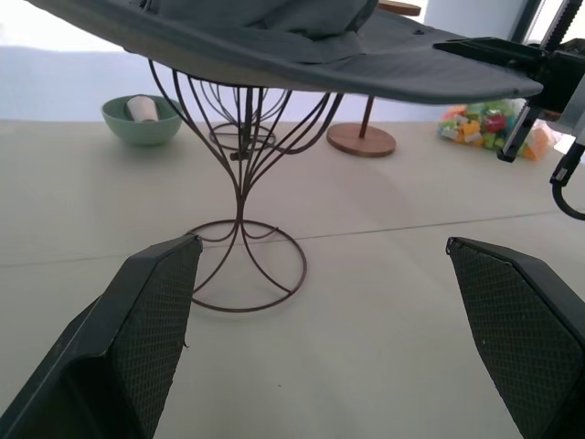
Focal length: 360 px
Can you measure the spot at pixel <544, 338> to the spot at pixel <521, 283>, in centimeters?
It comes to 1.1 cm.
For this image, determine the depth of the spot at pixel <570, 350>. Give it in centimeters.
I'd estimate 6.0 cm.
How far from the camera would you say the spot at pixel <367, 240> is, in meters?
0.423 m.
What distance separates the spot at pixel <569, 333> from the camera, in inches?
I'd estimate 2.4 in.
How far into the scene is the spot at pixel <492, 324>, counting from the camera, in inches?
About 3.2 in.
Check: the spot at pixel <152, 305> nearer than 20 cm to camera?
yes
